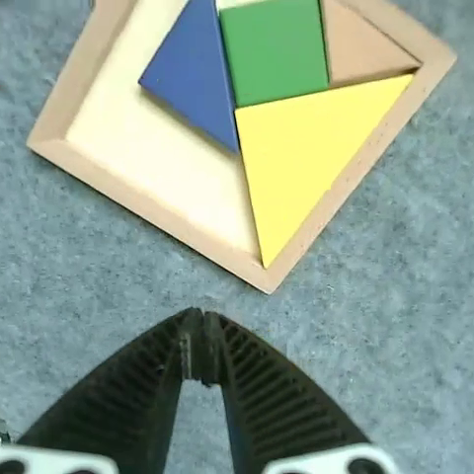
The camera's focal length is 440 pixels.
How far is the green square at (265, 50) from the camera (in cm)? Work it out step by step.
True size ≈ 3.6 cm
Edges: (227, 58), (323, 40)
Size in the image = √((323 - 227)² + (58 - 40)²) = 98 px
Depth = focal length · true size / size in the image = 440 · 3.6 / 98 = 16.2 cm
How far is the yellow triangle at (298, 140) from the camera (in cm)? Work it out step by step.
True size ≈ 4.3 cm
Edges: (253, 105), (340, 172)
Size in the image = √((340 - 253)² + (172 - 105)²) = 110 px
Depth = focal length · true size / size in the image = 440 · 4.3 / 110 = 17.2 cm
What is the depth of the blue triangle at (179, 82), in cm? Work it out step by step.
True size ≈ 3.2 cm
Edges: (147, 89), (228, 73)
Size in the image = √((228 - 147)² + (89 - 73)²) = 83 px
Depth = focal length · true size / size in the image = 440 · 3.2 / 83 = 17.0 cm
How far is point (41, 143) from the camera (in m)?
0.178
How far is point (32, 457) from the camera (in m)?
0.071
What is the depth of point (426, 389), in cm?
22.0
